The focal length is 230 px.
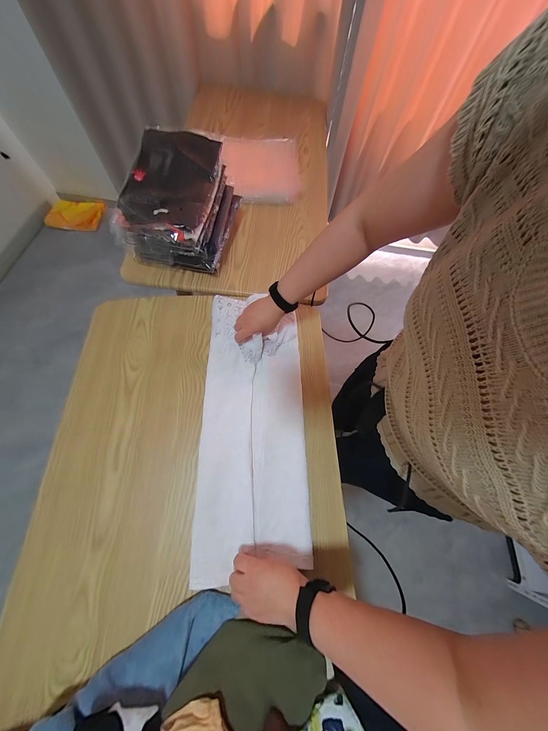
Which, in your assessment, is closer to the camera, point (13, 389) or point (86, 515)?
point (86, 515)

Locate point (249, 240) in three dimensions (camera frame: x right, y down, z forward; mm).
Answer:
(-74, -378, 703)

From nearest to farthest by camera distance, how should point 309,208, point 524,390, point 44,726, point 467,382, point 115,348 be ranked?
point 524,390 < point 467,382 < point 44,726 < point 115,348 < point 309,208

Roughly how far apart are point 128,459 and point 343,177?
176.7 centimetres

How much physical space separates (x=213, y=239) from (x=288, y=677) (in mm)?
834

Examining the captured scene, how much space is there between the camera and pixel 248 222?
736 mm

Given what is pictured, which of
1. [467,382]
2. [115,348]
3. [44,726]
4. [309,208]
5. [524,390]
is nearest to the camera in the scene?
[524,390]

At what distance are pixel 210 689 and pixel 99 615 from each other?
21.6 centimetres

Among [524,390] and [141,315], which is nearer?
[524,390]

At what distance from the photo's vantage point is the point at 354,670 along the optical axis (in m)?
0.249

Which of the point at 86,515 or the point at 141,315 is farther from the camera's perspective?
the point at 141,315

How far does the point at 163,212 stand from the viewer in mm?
515

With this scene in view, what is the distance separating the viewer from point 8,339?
4.612 feet

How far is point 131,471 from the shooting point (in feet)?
1.524

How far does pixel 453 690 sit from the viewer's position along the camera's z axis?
7.50 inches

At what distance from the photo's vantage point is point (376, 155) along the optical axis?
52.97 inches

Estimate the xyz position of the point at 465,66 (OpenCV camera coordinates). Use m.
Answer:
(0.808, -1.261, 0.981)

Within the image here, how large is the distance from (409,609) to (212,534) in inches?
48.34

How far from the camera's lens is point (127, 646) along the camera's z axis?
37.6 cm

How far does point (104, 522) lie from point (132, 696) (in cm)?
23.3

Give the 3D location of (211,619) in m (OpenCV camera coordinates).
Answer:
(-0.105, 0.425, 0.388)

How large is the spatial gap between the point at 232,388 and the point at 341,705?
1.703ft

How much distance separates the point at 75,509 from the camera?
43.4 centimetres
